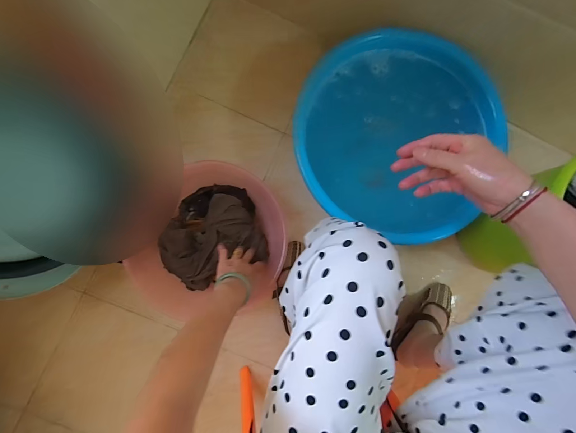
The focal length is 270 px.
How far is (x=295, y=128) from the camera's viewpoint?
0.610 m

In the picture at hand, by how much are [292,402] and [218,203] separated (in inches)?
16.38

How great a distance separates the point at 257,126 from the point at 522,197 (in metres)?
0.650

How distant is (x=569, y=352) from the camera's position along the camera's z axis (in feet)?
1.066

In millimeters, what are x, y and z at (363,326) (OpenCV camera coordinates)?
(81, 117, 290)

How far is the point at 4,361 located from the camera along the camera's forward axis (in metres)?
0.647

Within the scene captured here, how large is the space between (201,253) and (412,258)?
574 millimetres

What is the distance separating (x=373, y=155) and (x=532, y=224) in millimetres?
403

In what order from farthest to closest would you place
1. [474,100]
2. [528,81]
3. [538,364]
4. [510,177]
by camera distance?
[528,81] > [474,100] > [538,364] > [510,177]

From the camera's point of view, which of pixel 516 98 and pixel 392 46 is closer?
pixel 392 46

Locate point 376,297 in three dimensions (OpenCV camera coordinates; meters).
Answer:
(0.096, 0.088, 0.295)

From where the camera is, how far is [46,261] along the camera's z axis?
0.582 metres

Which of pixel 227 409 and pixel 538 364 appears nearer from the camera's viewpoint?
pixel 538 364

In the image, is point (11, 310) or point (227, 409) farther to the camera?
point (227, 409)

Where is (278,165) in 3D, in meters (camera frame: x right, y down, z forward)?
(-0.027, -0.139, 0.748)

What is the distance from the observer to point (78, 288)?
2.226 ft

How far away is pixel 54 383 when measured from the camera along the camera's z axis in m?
0.665

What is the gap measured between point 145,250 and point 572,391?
79.1 cm

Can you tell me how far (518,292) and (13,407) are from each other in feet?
3.650

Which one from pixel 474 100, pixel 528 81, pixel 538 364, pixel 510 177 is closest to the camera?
pixel 510 177

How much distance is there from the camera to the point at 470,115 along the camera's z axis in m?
0.639

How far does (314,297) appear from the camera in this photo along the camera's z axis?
320 millimetres

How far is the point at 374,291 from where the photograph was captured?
29.2cm
